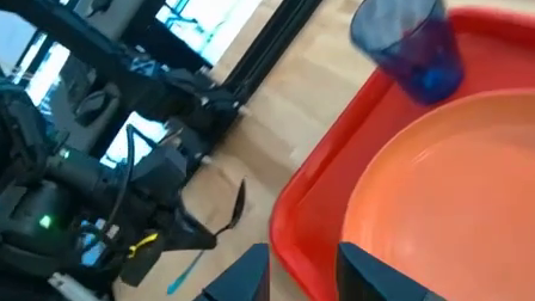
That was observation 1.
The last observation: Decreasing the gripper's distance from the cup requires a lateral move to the right.
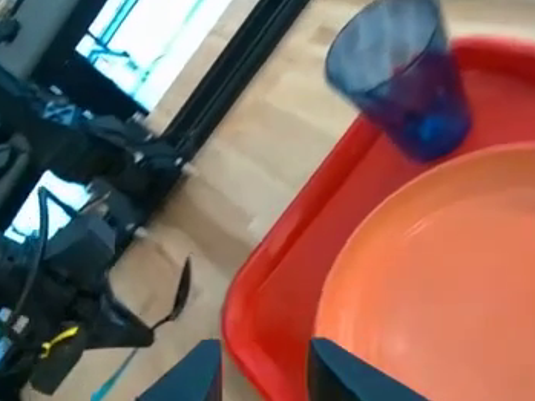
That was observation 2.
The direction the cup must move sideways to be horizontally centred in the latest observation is left.
